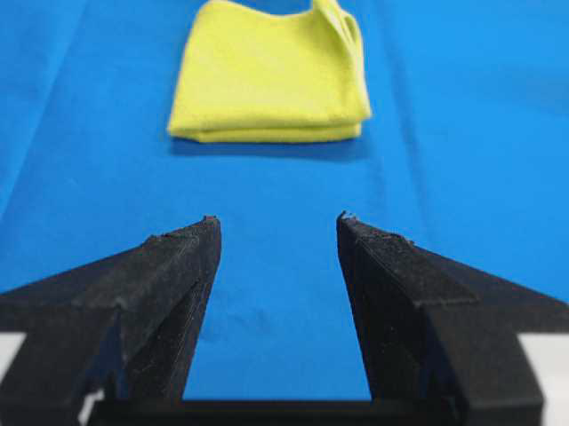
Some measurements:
What's the depth to the spot at pixel (552,159) (centimetres)? Write numbers in words. forty-one centimetres
Distance of the spot at pixel (253,117) relative to the towel near (271,76) (centimetres)? Write numbers in words. five centimetres
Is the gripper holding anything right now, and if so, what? Nothing, it's empty.
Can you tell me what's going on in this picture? A gripper with two dark fingers is open above a blue surface, with a folded yellow cloth lying near the top of the view.
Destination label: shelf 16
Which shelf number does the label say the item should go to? It should go to shelf 16.
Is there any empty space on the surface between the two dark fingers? Yes, the surface between the fingers is clear.
